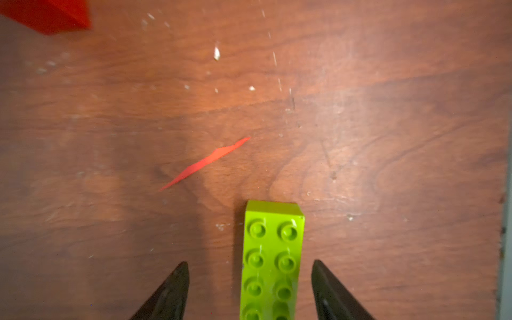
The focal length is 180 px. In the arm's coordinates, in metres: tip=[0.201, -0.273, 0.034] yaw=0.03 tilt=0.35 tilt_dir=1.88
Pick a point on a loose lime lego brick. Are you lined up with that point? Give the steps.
Loose lime lego brick: at (273, 260)
Spot straight below the gripper: (252, 265)
Offset right in the image ≈ 0.011 m
Offset up in the image ≈ 0.003 m
Image right, in the arm's axes = (cos(yaw), sin(yaw)) = (cos(0.03), sin(0.03)) = (1.000, 0.030)
Image up, in the arm's axes = (-sin(yaw), cos(yaw)) = (-0.030, 1.000)
Move = offset right × image right + offset up × image up = 0.011 × (1.000, 0.030) + 0.003 × (-0.030, 1.000) = (0.011, 0.003) m
New position = tip + move = (0.201, -0.273) + (0.011, 0.003) = (0.212, -0.270) m
Distance to move = √(0.011² + 0.003²) = 0.011 m
Lined up (within 0.02 m)? 0.011 < 0.02, so yes
